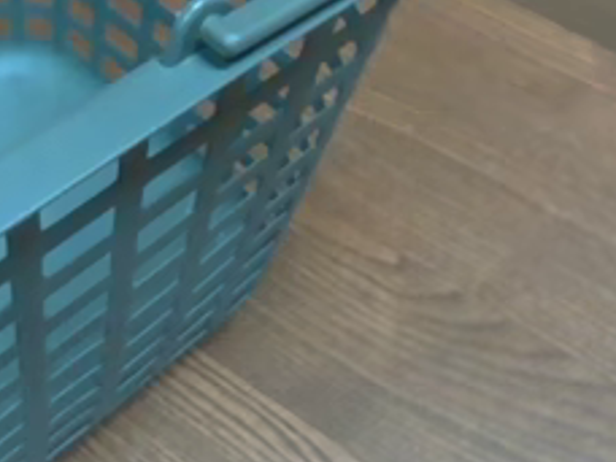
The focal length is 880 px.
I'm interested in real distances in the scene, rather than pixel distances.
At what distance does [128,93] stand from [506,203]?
40.5 cm

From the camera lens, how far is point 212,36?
0.190 metres

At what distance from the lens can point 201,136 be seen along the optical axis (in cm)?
24.9

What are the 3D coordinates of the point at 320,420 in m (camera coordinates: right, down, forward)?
(0.005, 0.096, 0.449)

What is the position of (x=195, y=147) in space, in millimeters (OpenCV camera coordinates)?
(-32, -24, 250)

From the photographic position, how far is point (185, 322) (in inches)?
14.61

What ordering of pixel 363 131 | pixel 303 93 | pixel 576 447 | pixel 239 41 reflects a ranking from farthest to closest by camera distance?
pixel 363 131 > pixel 576 447 > pixel 303 93 > pixel 239 41

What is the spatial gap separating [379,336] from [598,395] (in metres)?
0.118

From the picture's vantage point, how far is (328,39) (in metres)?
0.273

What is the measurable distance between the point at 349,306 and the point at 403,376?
0.160 ft

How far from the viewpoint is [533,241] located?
546 millimetres

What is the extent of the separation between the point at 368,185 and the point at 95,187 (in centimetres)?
33.1

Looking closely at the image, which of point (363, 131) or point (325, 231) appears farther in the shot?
point (363, 131)

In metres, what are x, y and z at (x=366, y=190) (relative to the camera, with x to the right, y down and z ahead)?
(0.033, -0.024, 0.547)

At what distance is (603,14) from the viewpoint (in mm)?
670

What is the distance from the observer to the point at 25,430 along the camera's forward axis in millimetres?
304

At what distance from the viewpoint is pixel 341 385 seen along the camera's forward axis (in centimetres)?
46.4

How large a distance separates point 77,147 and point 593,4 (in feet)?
1.867

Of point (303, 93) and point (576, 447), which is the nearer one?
point (303, 93)

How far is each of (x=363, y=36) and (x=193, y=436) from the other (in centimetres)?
22.2

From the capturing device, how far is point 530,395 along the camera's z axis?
0.482m

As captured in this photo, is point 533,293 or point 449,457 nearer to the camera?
point 449,457

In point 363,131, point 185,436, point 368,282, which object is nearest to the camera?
point 185,436
